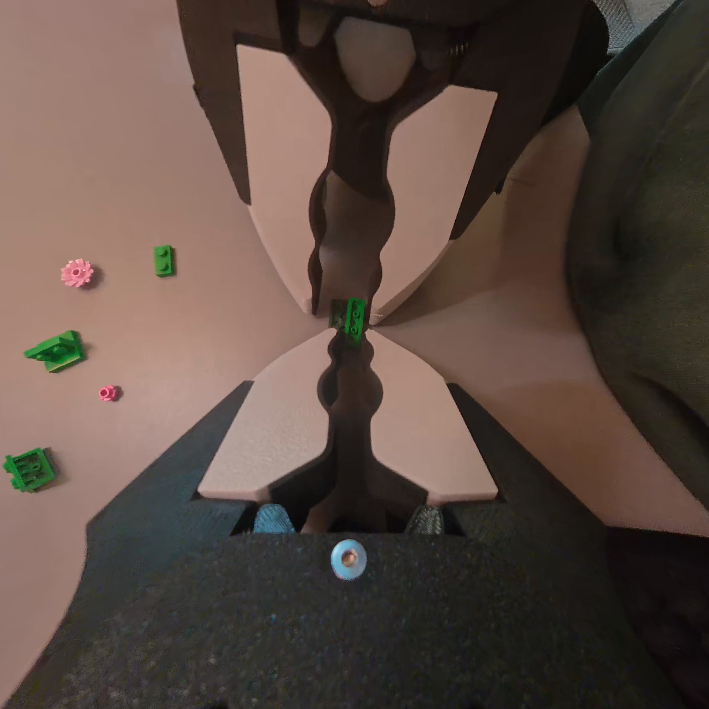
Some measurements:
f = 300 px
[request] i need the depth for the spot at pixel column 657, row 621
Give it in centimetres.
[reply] About 11.0 centimetres
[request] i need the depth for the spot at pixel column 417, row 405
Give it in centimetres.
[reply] About 8.6 centimetres
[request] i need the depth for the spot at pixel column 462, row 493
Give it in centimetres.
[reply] About 6.3 centimetres
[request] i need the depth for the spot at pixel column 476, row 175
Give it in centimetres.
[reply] About 9.1 centimetres
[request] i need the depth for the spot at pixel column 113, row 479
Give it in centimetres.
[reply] About 13.7 centimetres
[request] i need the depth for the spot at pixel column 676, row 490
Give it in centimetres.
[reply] About 13.7 centimetres
